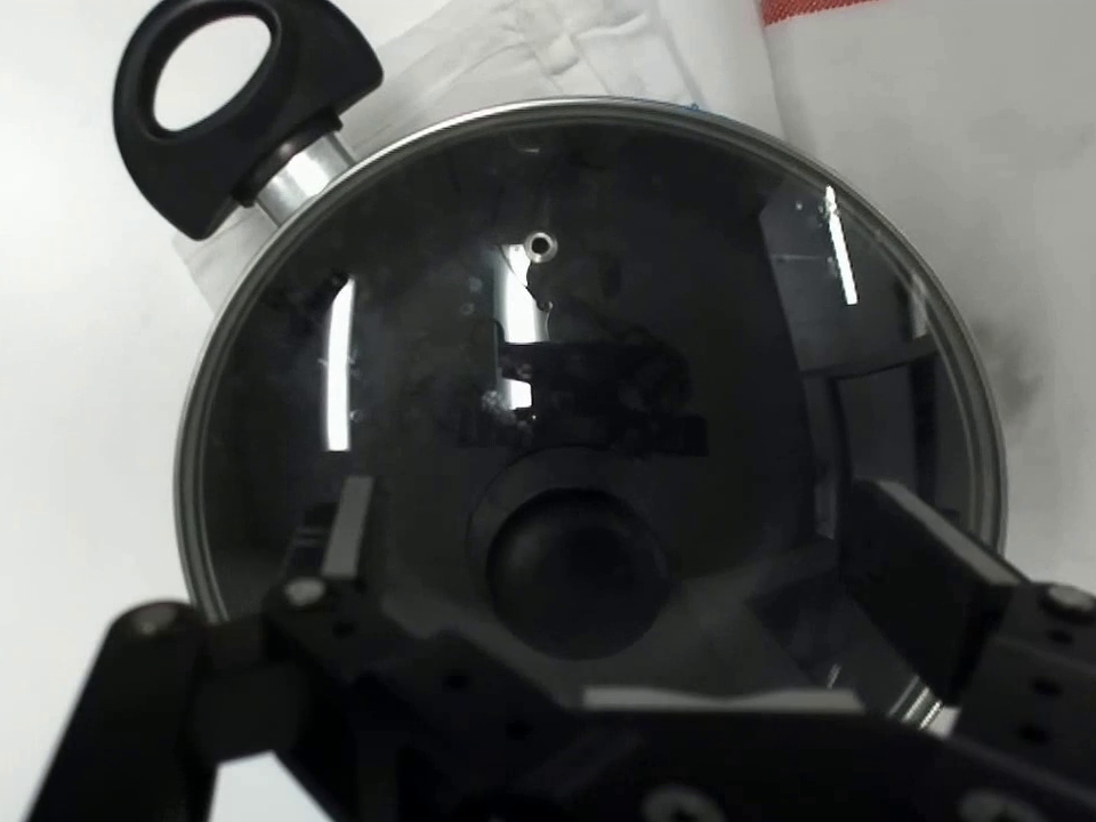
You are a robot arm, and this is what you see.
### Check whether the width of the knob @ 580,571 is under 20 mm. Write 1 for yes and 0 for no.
0

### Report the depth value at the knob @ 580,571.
The camera is separated from the knob @ 580,571 by 208 mm.

